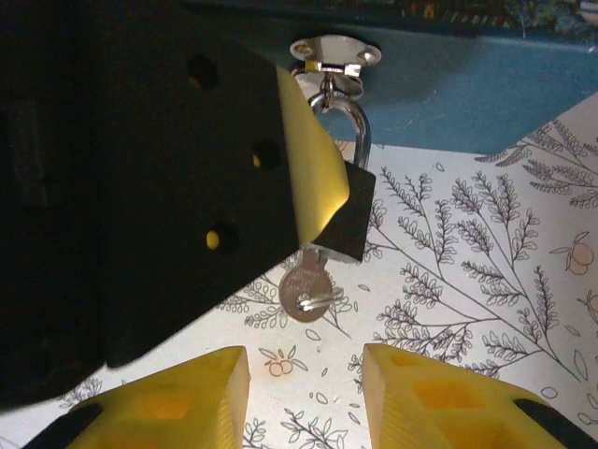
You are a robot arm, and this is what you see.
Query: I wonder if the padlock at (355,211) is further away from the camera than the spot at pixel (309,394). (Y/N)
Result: N
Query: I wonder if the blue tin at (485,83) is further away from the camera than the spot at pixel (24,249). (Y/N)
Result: Y
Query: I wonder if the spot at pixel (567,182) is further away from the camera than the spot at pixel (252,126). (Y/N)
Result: Y
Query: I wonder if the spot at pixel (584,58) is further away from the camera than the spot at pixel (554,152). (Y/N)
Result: N
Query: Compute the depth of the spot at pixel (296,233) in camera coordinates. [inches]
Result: 2.7 inches from the camera.
